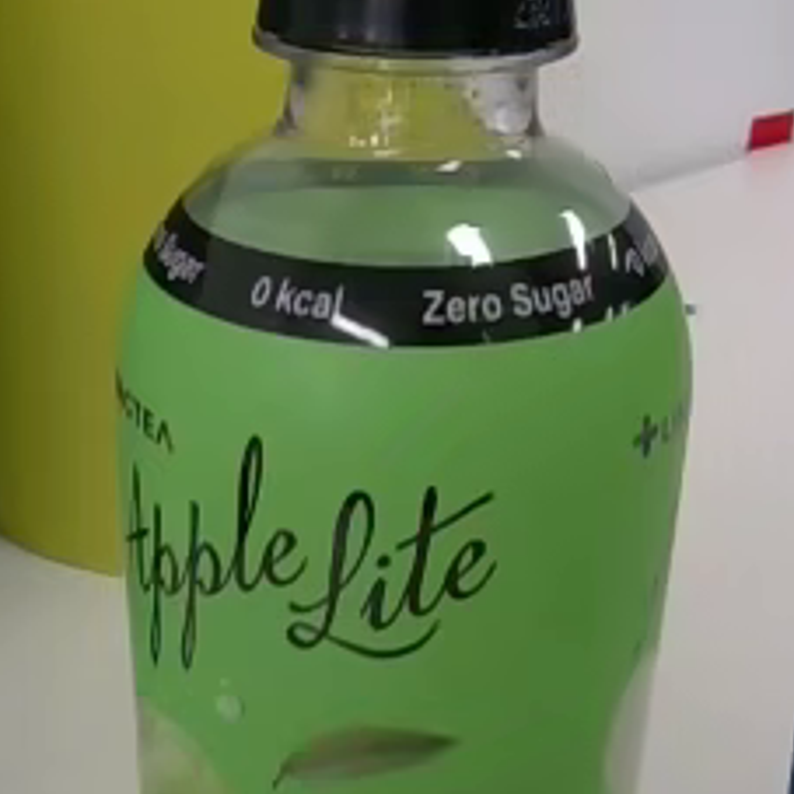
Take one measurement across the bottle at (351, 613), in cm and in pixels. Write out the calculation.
Actual span ≈ 5.7 cm
Edges: (131, 613), (659, 613)
Apparent span = 659 - 131 = 528 px
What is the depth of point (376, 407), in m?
0.12
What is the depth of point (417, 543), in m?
0.13
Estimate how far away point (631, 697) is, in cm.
14.9
